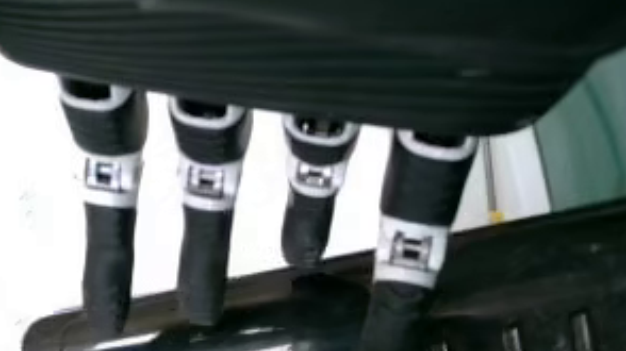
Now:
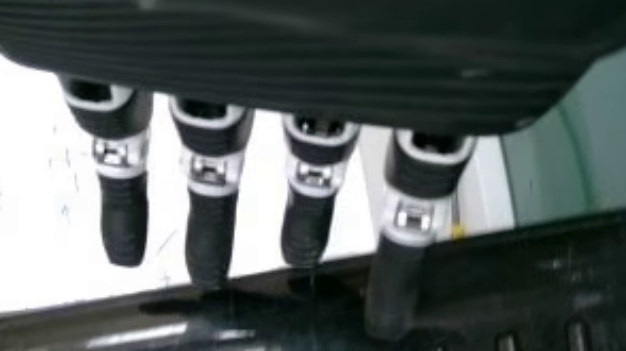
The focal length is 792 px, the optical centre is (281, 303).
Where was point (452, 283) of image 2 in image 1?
[525, 262]
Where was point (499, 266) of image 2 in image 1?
[570, 244]
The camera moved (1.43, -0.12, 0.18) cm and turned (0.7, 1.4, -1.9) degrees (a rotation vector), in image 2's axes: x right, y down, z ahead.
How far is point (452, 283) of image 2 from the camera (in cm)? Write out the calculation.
In image 1: (525, 262)
Lens distortion: too large to triangulate
Depth ≈ 19.2 cm
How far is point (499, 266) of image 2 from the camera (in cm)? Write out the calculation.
In image 1: (570, 244)
Lens distortion: too large to triangulate
Depth ≈ 19.2 cm
